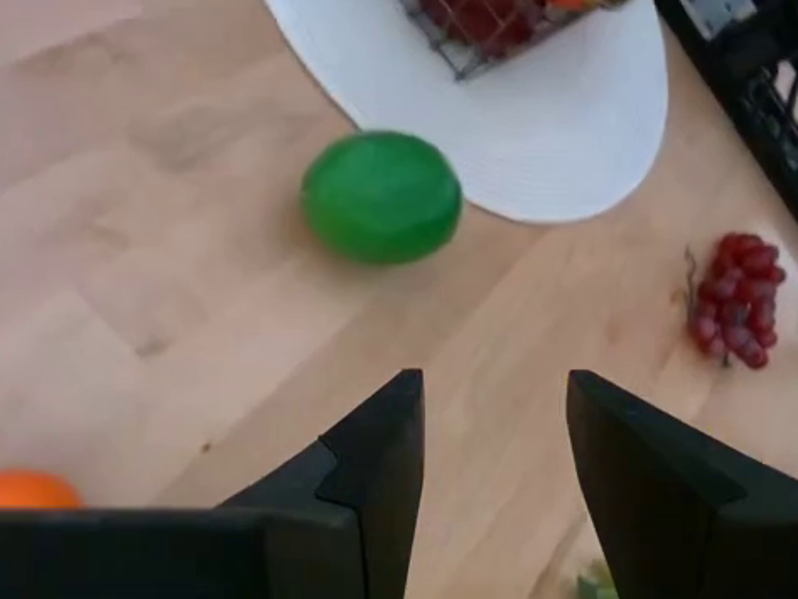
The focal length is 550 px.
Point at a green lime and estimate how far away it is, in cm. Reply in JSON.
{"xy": [380, 179], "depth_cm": 25.7}
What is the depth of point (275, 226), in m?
0.286
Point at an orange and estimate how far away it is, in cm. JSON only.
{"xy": [17, 488], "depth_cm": 18.6}
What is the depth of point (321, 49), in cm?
32.0
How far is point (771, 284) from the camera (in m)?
0.426
